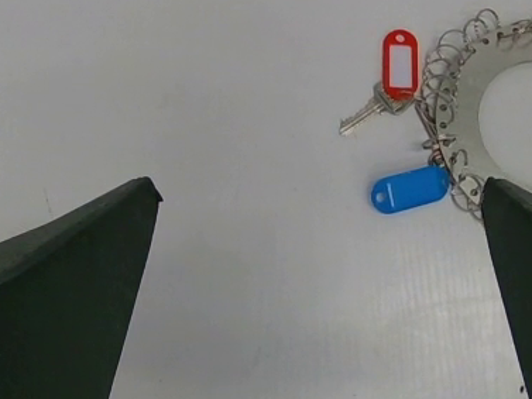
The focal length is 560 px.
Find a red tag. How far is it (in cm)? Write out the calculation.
Position in the image: (400, 45)
Edge pixels: (383, 64), (418, 64)
Apparent size = 418 - 383 = 35 px
True size: about 2.2 cm
Distance from the camera = focal length * true size / apparent size = 560 * 2.2 / 35 = 35.2 cm
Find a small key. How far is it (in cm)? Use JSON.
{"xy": [381, 103], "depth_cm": 34.4}
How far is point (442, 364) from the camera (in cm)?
30.1
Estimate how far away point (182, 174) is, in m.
0.330
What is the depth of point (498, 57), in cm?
35.4
